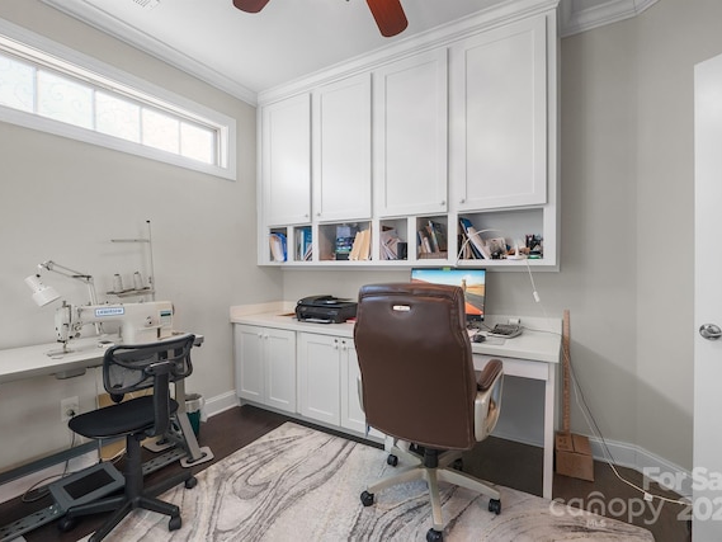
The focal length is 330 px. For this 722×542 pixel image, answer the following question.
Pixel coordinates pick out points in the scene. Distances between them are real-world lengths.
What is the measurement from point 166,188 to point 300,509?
234cm

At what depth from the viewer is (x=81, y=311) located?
1781mm

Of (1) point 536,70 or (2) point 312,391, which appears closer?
(1) point 536,70

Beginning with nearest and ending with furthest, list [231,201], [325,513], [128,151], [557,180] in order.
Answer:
[325,513] → [557,180] → [128,151] → [231,201]

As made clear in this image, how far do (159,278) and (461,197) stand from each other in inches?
88.9

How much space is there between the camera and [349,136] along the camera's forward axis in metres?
2.64

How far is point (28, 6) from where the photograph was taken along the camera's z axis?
6.27 ft

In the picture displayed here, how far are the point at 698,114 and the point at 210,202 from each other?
3.10m

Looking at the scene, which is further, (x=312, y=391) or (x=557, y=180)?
(x=312, y=391)

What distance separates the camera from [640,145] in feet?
6.43

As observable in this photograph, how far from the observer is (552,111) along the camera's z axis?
192 cm

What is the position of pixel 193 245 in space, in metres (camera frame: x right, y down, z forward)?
(-1.36, -0.21, 2.75)

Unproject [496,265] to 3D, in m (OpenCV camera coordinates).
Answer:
(0.91, -0.03, 2.21)

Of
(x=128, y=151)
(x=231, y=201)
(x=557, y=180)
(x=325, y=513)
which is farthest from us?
(x=231, y=201)

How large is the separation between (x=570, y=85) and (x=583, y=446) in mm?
2282

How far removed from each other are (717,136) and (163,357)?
263cm

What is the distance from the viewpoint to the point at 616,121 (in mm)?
2031

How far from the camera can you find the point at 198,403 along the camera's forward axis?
2.43 metres

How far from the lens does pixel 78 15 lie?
2077 millimetres

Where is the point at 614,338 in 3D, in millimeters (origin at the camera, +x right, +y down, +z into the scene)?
(1586, 420, 2056)

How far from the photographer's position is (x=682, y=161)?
179 cm

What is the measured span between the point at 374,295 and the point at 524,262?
3.57 feet

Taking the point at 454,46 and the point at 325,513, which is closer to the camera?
the point at 325,513
